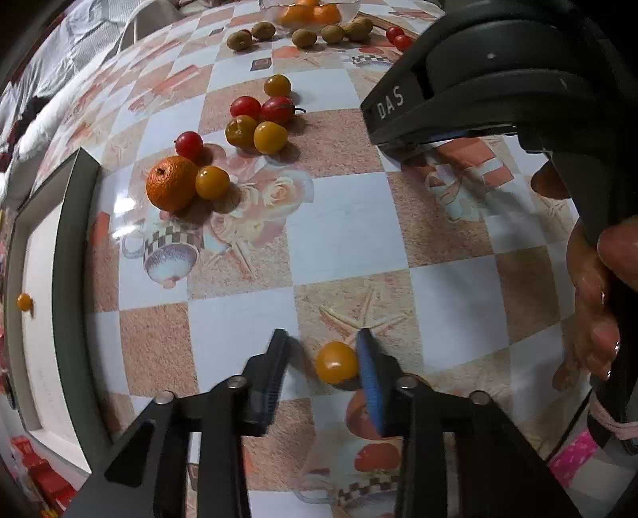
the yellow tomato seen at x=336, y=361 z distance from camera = 0.11 m
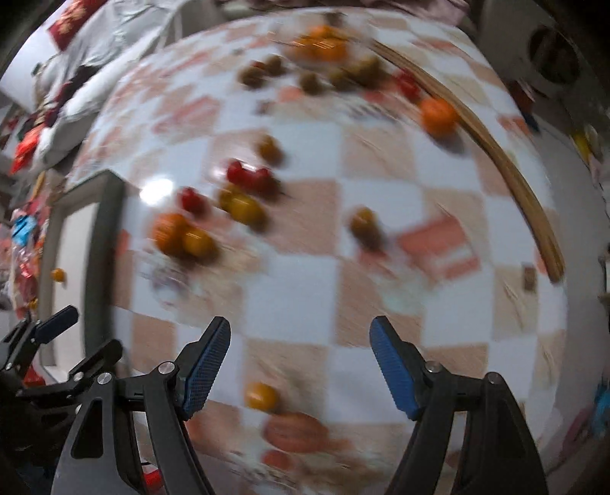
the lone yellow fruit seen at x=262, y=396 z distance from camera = 0.14 m
